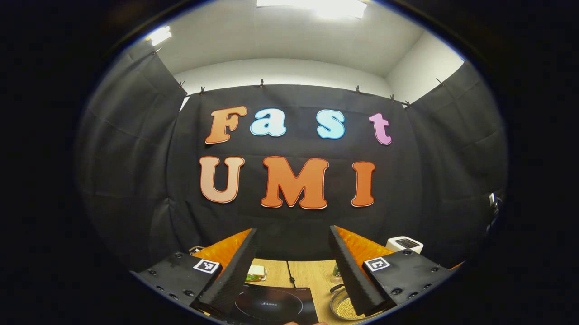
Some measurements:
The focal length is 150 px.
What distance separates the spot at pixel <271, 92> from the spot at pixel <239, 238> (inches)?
It's about 51.4 in.
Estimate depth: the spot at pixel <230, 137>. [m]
Roughly 0.894 m.
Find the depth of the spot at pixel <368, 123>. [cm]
Roughly 93.7 cm from the viewpoint.
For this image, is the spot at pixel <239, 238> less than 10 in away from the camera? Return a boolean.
true
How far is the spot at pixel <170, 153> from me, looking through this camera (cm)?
Roughly 78.4 cm.
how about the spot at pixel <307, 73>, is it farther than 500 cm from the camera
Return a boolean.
false
